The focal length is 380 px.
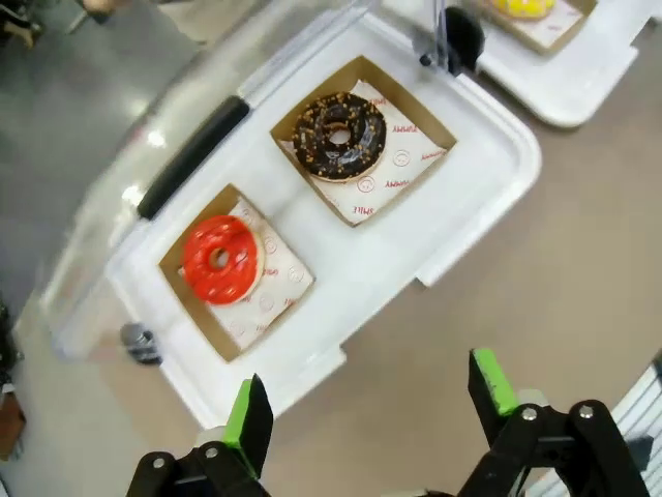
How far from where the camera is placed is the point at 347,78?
0.363m

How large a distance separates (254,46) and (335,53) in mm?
211

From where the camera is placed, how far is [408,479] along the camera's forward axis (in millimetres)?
339

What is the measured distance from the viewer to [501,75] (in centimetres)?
32.9

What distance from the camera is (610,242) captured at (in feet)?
1.022

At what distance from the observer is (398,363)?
1.161 ft

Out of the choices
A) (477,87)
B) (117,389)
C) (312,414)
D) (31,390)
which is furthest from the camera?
(31,390)

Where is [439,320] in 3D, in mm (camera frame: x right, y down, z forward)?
(105, 64, 349)

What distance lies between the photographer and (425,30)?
356 millimetres

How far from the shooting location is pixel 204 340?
394 mm

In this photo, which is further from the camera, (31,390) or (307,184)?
(31,390)

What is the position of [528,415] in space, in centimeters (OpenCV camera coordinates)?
(5.3, 4.4, 8.5)

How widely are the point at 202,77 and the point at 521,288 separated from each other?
330mm

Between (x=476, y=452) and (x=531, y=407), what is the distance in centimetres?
30.1

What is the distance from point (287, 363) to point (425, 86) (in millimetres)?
317

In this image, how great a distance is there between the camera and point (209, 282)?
0.366 m

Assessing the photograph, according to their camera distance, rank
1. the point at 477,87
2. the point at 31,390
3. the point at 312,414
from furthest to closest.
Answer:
1. the point at 31,390
2. the point at 312,414
3. the point at 477,87

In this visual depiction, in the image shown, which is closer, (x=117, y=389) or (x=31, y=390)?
(x=117, y=389)

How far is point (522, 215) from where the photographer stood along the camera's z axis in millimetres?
337

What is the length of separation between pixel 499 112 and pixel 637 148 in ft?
0.597

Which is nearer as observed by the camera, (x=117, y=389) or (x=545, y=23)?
(x=545, y=23)

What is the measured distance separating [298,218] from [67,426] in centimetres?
54.3

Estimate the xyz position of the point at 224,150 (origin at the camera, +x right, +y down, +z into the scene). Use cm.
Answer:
(-11.9, -11.6, 40.0)
